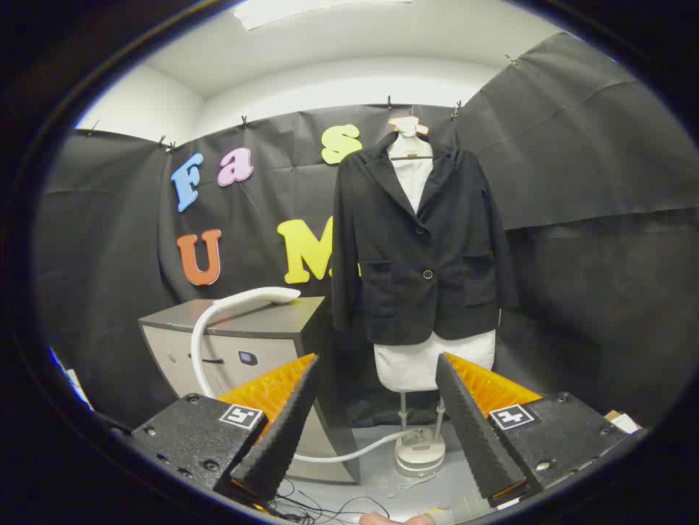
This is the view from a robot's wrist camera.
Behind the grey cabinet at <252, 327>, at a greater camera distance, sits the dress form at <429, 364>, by seventy-seven millimetres.
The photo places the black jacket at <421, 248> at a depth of five hundred seventy-five millimetres.
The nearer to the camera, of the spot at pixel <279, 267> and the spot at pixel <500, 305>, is the spot at pixel <500, 305>.
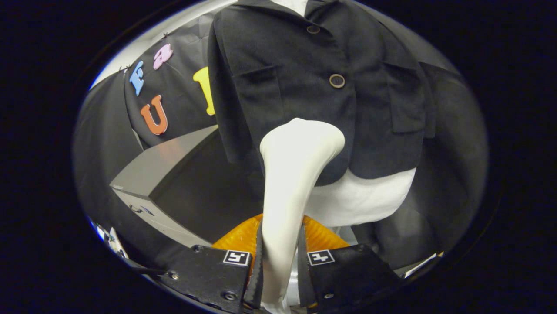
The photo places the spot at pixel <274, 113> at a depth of two hundred eighteen millimetres.
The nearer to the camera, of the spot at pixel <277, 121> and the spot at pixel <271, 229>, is the spot at pixel <271, 229>.
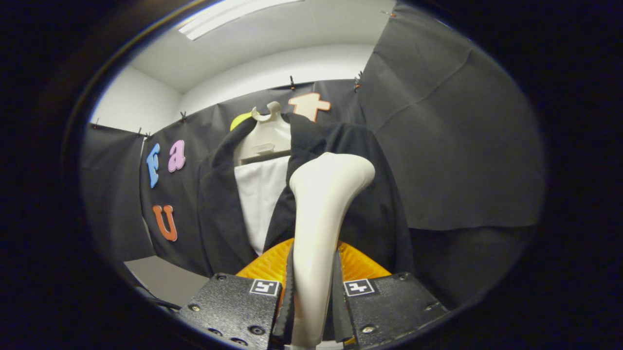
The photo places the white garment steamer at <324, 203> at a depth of one hundred twenty-one millimetres.
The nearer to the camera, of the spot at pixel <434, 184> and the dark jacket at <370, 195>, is the dark jacket at <370, 195>.
